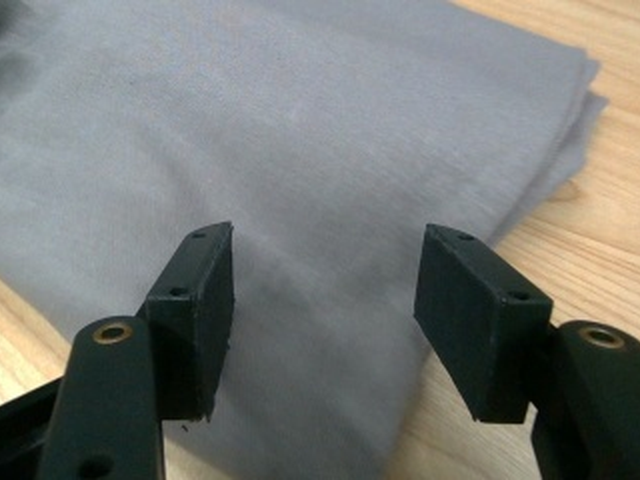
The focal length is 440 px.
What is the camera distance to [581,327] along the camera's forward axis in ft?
0.23

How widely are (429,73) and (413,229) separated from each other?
0.247 feet

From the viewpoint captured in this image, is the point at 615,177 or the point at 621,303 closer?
the point at 621,303

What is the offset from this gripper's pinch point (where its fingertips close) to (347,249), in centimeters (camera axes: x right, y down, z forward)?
(0.8, -0.4, 0.0)

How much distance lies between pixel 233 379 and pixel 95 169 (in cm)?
8.4

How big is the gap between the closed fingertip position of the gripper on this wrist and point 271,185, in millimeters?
29

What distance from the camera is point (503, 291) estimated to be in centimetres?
7.2

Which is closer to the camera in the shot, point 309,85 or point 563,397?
point 563,397

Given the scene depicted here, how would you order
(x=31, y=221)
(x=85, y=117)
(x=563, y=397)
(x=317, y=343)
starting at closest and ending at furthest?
(x=563, y=397) → (x=317, y=343) → (x=31, y=221) → (x=85, y=117)

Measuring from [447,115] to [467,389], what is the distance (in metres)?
0.10

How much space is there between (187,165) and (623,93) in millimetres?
170

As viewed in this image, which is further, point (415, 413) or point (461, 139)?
point (461, 139)

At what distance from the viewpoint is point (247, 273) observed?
0.364 ft

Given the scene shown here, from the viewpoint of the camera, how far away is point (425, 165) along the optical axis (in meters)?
0.12

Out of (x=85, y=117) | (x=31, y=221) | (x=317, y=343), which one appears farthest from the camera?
(x=85, y=117)

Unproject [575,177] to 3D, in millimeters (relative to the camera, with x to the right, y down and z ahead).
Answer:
(87, -22, 157)

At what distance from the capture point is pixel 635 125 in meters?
0.17

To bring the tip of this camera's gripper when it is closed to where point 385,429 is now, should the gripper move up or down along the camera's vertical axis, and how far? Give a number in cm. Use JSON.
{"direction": "down", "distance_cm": 3.3}

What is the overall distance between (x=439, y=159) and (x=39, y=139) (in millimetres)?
132

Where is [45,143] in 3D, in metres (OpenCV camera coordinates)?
(-0.094, -0.033, 0.140)

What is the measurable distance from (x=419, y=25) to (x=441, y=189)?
0.314 feet

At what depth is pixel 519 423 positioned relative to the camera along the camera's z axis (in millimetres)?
75

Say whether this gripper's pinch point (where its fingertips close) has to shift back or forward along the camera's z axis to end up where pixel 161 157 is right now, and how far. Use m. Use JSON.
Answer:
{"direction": "forward", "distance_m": 0.021}

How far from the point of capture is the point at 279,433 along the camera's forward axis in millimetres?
91

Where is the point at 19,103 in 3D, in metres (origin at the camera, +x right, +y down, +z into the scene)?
(-0.111, -0.051, 0.150)

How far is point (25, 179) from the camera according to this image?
5.22 inches

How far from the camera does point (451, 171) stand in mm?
124
